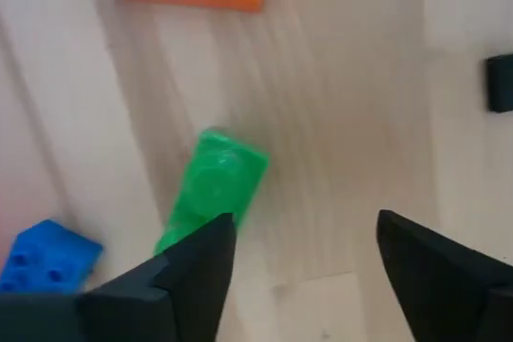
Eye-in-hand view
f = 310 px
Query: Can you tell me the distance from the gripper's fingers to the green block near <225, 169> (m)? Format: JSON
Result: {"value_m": 0.038}
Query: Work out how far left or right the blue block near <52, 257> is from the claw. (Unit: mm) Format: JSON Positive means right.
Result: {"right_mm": -113}
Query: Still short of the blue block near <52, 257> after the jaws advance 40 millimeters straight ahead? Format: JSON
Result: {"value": false}
